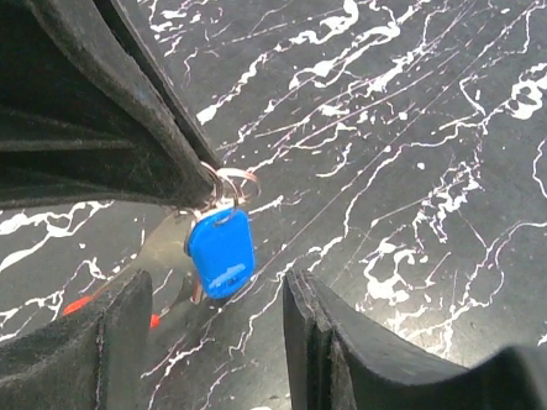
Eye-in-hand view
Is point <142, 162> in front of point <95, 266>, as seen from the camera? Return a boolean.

True

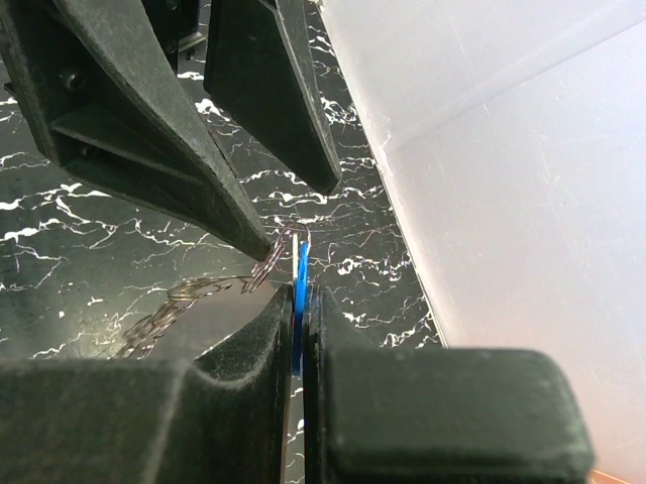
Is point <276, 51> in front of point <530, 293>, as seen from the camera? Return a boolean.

True

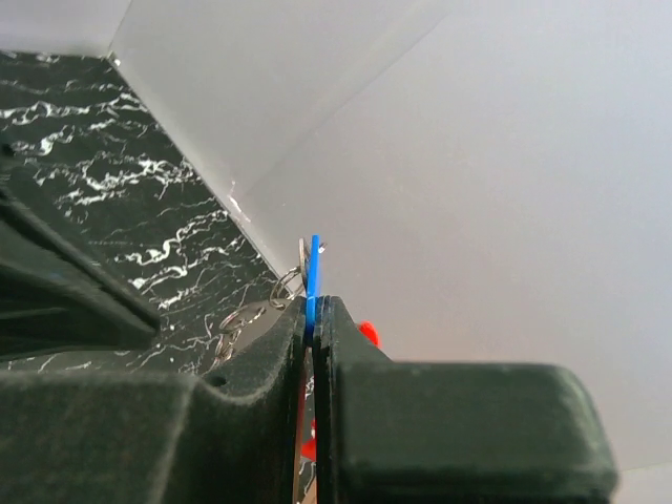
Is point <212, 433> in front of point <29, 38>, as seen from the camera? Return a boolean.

True

